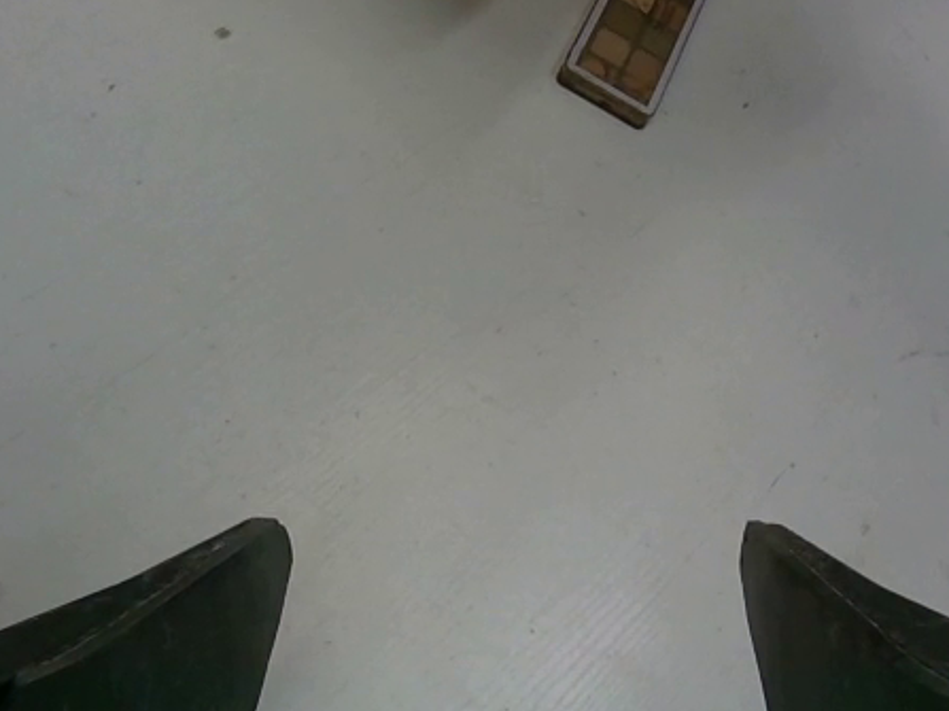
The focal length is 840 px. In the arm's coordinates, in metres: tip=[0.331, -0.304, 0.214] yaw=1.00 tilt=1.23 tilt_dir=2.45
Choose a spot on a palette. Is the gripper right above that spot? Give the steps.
Palette: at (629, 45)
Spot straight below the gripper: (374, 639)
Offset right in the picture ≈ 0.107 m
Offset up in the picture ≈ 0.302 m
Picture right, in the arm's axes = (cos(yaw), sin(yaw)) = (cos(1.00), sin(1.00)) = (0.540, 0.841)
Picture up, in the arm's axes = (-sin(yaw), cos(yaw)) = (-0.841, 0.540)
Move = offset right × picture right + offset up × picture up = 0.107 × (0.540, 0.841) + 0.302 × (-0.841, 0.540) = (-0.196, 0.253) m
Target = tip + move = (0.331, -0.304) + (-0.196, 0.253) = (0.135, -0.051) m
Distance to move = √((-0.196)² + 0.253²) = 0.320 m
Lined up (within 0.02 m)? 0.320 ≥ 0.02, so no
